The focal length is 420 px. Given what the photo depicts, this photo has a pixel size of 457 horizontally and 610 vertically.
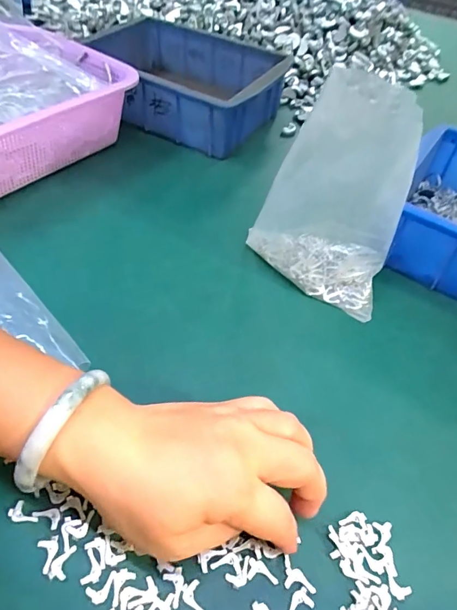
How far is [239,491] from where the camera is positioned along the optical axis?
19.6cm

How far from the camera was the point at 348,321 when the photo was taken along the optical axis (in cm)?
35.9

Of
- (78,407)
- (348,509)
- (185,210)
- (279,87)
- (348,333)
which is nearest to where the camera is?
(78,407)

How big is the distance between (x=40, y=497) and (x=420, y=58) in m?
0.842

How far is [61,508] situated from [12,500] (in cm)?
3.0

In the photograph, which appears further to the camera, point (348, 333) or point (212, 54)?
point (212, 54)

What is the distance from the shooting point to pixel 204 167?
49.4 centimetres

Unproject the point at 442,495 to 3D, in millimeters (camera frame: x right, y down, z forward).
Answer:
(135, 120, 268)

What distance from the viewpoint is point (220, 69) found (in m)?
0.609

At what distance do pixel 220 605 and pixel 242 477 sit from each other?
0.266 feet

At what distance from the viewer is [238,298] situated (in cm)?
37.0

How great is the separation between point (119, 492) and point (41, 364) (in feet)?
0.259

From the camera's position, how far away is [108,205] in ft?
1.428

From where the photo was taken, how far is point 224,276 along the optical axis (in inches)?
15.18

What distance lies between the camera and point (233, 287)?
37.6cm

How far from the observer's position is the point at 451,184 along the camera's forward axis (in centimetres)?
46.7

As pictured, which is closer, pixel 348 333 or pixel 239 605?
pixel 239 605

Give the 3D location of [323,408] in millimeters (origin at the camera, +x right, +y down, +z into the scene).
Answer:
(68, 74, 303)

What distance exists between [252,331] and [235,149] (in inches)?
10.69

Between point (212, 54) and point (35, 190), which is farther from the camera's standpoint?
point (212, 54)

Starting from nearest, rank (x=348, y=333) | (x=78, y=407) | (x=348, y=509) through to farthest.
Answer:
(x=78, y=407), (x=348, y=509), (x=348, y=333)

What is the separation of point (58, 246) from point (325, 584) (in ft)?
1.129

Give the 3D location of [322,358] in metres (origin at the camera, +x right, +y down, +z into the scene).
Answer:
(0.074, 0.042, 0.335)
